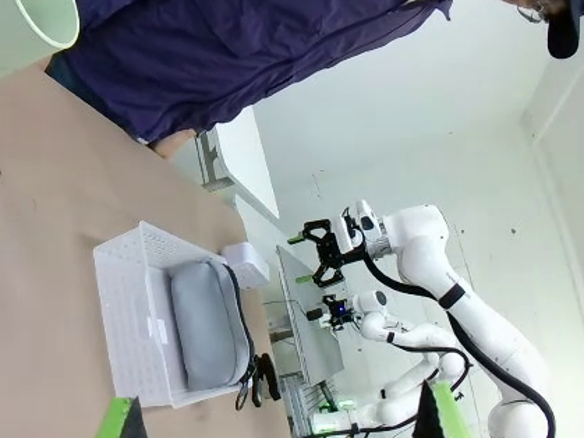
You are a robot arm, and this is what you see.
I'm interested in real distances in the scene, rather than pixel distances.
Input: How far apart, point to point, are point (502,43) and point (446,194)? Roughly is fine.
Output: Approx. 126 cm.
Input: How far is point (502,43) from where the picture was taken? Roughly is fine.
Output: Approx. 266 cm.
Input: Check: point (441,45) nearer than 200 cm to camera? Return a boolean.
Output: False
